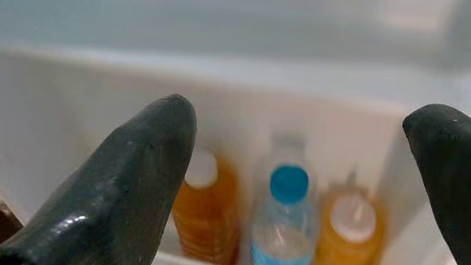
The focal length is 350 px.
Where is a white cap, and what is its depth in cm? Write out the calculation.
Position in the image: (353, 218)
Edge pixels: (336, 203), (372, 234)
Apparent span = √((372 − 336)² + (234 − 203)²) = 48 px
Physical span ≈ 3.7 cm
Distance from the camera = focal length × physical span / apparent span = 350 × 3.7 / 48 = 27.0 cm
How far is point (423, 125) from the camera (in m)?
0.094
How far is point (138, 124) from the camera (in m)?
0.075
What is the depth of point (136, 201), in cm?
6.4
